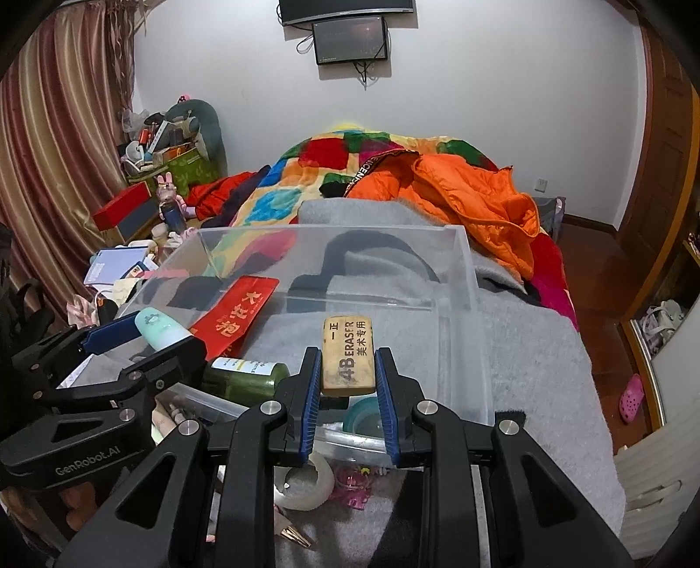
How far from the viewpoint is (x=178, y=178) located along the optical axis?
1.32 metres

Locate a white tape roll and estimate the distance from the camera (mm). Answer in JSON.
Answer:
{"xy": [306, 480], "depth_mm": 136}

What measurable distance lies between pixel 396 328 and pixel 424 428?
6.08 inches

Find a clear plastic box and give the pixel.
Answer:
[460,261]

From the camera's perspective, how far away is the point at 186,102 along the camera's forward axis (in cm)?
129.4

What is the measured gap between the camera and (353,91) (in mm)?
1269

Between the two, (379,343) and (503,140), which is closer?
(379,343)

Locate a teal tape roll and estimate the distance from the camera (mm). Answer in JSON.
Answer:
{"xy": [365, 413], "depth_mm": 153}

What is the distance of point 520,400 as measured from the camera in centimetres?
15.1

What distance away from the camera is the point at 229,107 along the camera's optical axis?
138.6 centimetres

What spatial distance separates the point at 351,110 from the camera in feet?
4.47

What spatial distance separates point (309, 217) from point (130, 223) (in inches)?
41.40

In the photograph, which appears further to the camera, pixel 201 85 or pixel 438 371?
pixel 201 85

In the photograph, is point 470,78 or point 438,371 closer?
point 438,371

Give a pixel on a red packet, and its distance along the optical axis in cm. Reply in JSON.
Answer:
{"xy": [233, 313], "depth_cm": 23.3}

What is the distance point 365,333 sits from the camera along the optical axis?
12.7 cm

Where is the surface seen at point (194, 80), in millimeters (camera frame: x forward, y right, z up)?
(1225, -1046, 1456)

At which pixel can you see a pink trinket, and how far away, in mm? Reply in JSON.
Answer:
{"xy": [354, 483], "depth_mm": 131}

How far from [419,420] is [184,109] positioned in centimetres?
210.6

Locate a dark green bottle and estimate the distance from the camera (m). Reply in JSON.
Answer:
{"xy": [245, 375], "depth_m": 0.148}

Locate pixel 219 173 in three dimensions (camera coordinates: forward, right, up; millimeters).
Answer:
(1699, -914, 853)

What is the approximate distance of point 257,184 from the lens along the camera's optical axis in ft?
3.03

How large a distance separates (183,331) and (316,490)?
11.9cm
